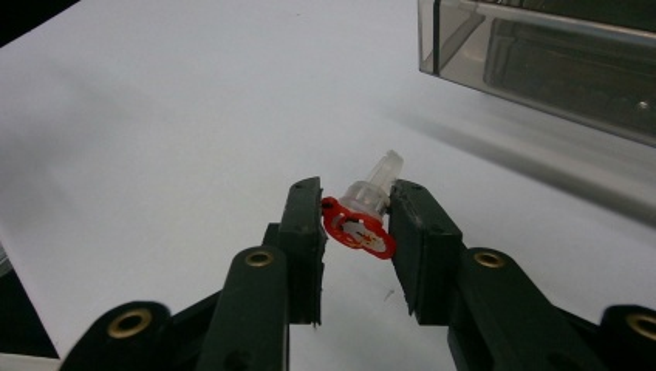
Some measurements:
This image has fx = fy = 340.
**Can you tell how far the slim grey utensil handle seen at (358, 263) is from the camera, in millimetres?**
not visible

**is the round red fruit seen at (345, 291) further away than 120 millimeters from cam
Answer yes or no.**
not in the image

**the depth at the smooth white table seen at (157, 116), in millimetres?**
about 261 millimeters

